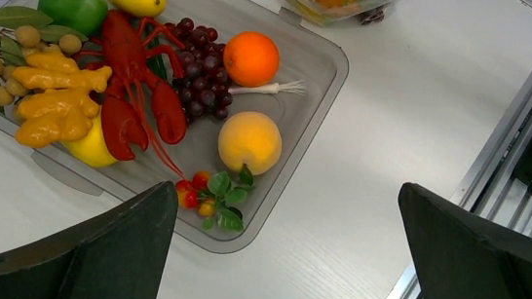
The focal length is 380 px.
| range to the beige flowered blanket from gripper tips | beige flowered blanket not visible |
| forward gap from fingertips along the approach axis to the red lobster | 272 millimeters |
